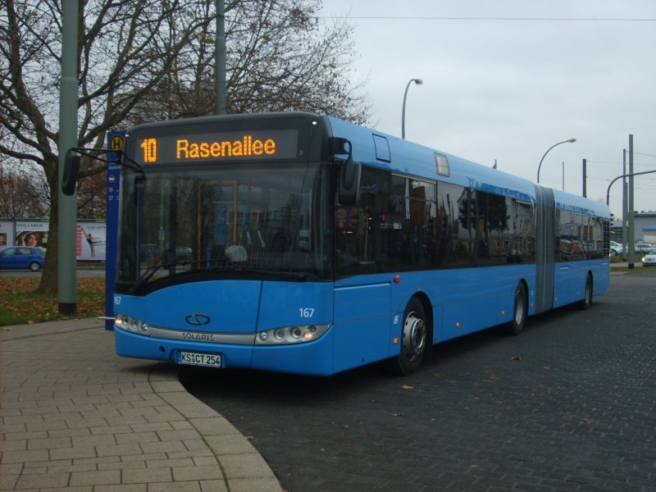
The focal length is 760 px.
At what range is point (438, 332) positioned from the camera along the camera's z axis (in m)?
10.2

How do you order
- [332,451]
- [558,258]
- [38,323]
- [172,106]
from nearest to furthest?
[332,451]
[38,323]
[558,258]
[172,106]

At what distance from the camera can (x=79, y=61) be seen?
19.7 metres

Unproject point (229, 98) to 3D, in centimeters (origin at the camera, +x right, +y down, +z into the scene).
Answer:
(-269, -400, 2062)

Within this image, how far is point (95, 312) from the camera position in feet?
52.6

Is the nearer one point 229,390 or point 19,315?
point 229,390

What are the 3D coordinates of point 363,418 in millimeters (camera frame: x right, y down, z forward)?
(336, 1628, 7156)

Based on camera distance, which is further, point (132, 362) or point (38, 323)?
point (38, 323)

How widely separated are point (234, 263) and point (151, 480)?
3.08 metres

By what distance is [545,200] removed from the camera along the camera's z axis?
53.1ft

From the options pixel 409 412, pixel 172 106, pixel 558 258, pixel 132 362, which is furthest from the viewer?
pixel 172 106

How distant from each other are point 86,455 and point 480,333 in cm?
1033

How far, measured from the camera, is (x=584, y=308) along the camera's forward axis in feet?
64.4

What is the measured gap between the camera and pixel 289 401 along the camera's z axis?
793 centimetres

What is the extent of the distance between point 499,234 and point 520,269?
1.50 m

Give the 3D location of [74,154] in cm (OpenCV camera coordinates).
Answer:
(-262, -95, 784)

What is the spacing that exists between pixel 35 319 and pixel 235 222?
318 inches

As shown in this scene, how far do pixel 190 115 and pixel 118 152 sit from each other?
11.8 meters

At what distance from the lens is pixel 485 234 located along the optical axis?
1216 cm

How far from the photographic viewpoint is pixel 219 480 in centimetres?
498

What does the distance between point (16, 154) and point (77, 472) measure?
16.7 meters

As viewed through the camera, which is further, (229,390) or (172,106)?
(172,106)

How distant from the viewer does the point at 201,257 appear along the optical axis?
7867 millimetres
